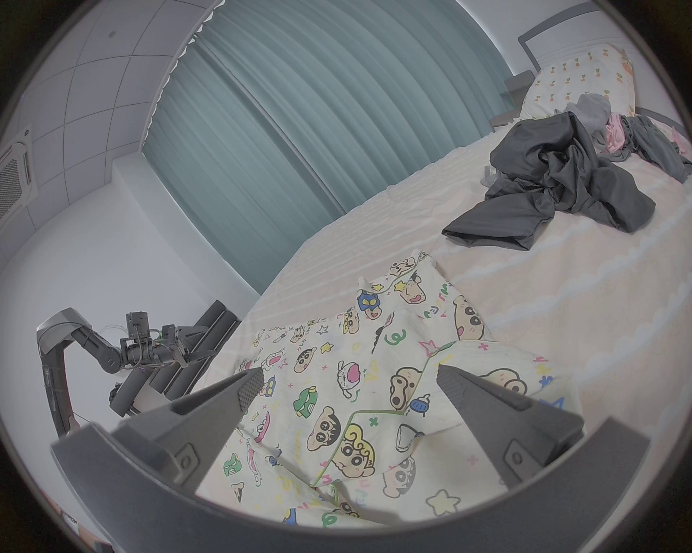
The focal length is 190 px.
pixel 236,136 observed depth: 48 in.
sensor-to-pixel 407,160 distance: 45 in.
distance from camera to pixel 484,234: 9 in.
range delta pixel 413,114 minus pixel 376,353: 30 in.
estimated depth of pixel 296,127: 45 in.
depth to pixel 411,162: 45 in.
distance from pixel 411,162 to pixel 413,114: 13 in.
